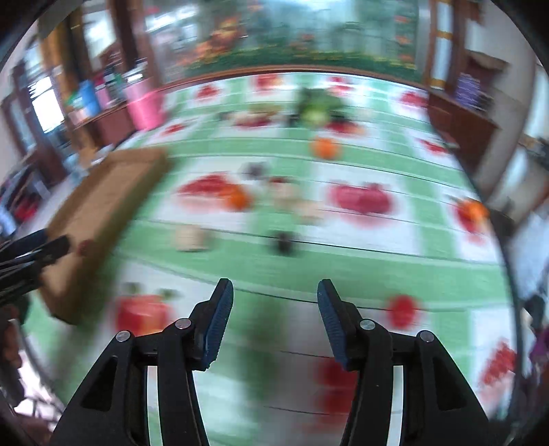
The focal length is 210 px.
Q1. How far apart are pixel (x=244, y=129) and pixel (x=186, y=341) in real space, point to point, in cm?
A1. 38.0

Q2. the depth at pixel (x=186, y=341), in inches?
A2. 2.7

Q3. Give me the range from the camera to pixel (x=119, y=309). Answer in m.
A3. 0.166

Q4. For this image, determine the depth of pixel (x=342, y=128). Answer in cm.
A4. 35.2

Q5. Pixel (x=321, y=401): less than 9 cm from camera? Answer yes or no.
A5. no

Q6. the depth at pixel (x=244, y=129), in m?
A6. 0.369

